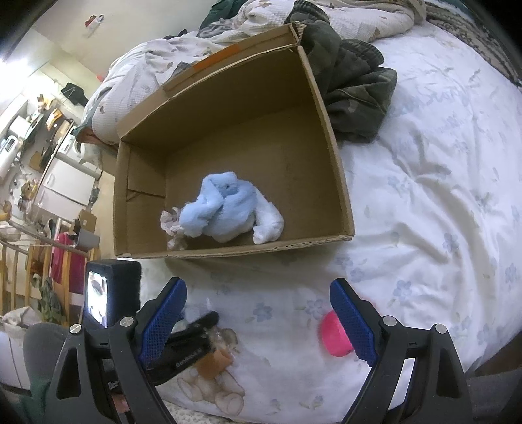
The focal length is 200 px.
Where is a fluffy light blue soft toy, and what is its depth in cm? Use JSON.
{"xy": [222, 212], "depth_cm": 20.5}
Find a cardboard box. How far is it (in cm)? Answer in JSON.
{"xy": [247, 111], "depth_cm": 24.0}
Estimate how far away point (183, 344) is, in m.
0.156
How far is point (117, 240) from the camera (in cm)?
22.8
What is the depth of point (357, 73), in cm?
18.3
